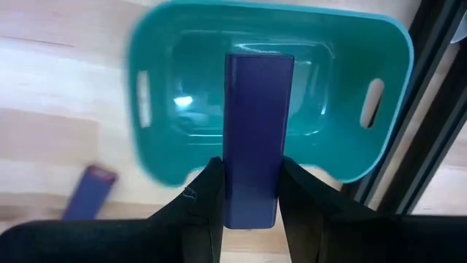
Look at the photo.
Which side of the frame should the arm head for if it wants to avoid the teal plastic bowl seen at (349,47): left or right?
Answer: left
To push the teal plastic bowl seen at (349,47) aside, should the gripper travel along the right or left part of the frame?
Answer: right
